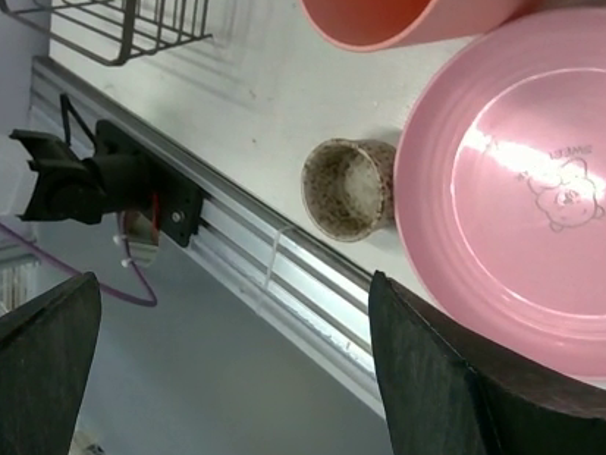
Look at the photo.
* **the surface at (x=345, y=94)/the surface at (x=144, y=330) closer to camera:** surface at (x=345, y=94)
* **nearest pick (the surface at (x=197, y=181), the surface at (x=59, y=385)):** surface at (x=59, y=385)
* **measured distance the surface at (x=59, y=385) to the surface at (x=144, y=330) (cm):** 61
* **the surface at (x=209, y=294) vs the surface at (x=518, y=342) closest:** surface at (x=518, y=342)
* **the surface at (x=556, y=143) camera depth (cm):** 34
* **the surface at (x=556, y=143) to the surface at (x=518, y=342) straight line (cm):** 12
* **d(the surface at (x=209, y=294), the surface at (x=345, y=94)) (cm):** 27
